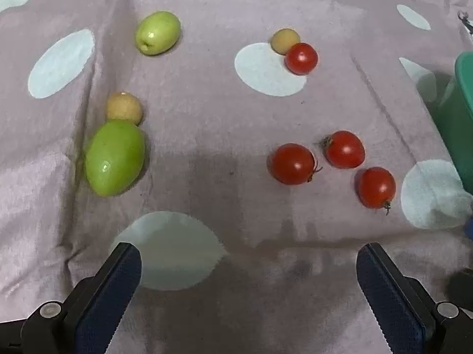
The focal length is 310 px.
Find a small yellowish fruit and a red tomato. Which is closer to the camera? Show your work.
Small yellowish fruit: at (122, 107), depth ≈ 19.5 cm
Red tomato: at (301, 59), depth ≈ 26.6 cm
Compare the depths: 19.5 < 26.6
Answer: small yellowish fruit
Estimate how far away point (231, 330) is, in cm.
13.5
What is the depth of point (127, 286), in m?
0.10
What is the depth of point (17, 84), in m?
0.20
